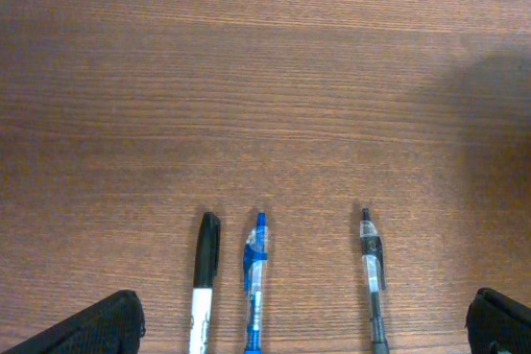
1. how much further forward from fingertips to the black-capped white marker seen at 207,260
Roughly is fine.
The fingertips would draw level with the black-capped white marker seen at 207,260 after a forward move of 0.11 m.
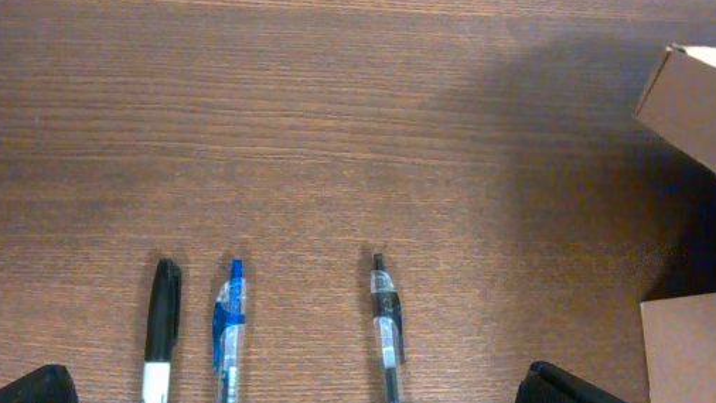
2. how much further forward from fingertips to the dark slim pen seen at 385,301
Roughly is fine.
The fingertips would draw level with the dark slim pen seen at 385,301 after a forward move of 0.12 m.
